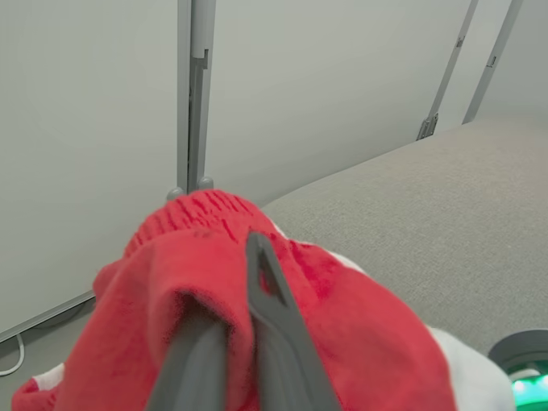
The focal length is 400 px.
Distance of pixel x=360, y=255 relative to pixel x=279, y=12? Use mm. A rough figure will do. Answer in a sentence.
distance from pixel x=279, y=12 to pixel x=360, y=255 is roughly 522 millimeters
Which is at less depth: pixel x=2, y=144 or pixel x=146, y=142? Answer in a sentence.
Of pixel x=2, y=144 and pixel x=146, y=142, the one in front from the camera's view is pixel x=2, y=144.
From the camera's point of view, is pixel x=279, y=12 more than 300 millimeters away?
Yes
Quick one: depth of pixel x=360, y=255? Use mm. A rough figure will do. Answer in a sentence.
Pixel x=360, y=255 lies at roughly 496 millimeters from the camera.
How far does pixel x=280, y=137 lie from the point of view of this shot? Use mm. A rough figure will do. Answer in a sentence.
The camera sees pixel x=280, y=137 at a depth of 961 millimeters.
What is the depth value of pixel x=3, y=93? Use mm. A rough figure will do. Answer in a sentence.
From the viewpoint of this photo, pixel x=3, y=93 is 487 millimeters away.
